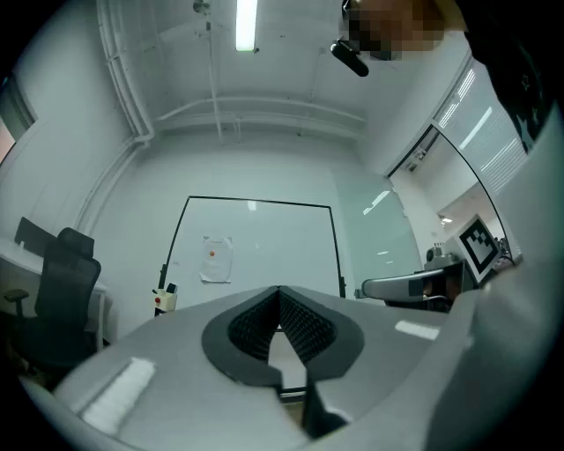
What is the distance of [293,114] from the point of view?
192.4 cm

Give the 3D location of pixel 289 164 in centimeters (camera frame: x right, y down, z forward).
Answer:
(11.8, -82.0, 175.8)

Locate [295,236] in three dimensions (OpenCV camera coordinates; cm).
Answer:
(10.4, 9.6, 93.7)

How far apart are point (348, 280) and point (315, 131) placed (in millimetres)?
2524

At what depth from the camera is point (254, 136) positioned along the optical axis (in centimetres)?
201.5

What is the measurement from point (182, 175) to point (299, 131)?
2092 millimetres

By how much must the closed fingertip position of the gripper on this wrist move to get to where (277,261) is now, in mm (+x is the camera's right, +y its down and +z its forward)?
(-33, 195, 734)

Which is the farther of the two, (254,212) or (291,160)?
(291,160)

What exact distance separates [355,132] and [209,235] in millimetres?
2719

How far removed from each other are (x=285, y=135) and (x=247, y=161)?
105.5cm

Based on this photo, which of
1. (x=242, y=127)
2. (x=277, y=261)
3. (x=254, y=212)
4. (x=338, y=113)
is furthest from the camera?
(x=242, y=127)

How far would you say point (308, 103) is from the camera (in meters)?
1.664

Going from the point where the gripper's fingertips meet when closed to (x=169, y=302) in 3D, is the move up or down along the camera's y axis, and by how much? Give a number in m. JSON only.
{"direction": "down", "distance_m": 0.418}

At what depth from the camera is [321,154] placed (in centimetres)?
199.1

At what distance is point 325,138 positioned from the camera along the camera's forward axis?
2292mm

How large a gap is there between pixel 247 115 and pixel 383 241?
97.67 inches

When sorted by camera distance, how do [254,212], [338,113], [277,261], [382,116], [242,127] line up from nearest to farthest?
[277,261] → [254,212] → [382,116] → [338,113] → [242,127]

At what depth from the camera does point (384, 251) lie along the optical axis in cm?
100.8

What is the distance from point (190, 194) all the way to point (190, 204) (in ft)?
1.798

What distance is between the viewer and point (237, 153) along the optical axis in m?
1.753

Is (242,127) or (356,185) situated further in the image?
(242,127)

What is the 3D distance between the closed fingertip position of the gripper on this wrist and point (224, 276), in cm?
79.2

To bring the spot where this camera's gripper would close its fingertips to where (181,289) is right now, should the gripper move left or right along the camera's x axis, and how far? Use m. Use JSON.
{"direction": "left", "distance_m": 0.636}

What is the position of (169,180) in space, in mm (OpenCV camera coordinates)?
(-1466, -567, 1405)

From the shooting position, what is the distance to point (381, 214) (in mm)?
1203

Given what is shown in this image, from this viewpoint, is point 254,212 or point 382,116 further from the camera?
point 382,116

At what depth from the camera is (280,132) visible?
218.7cm
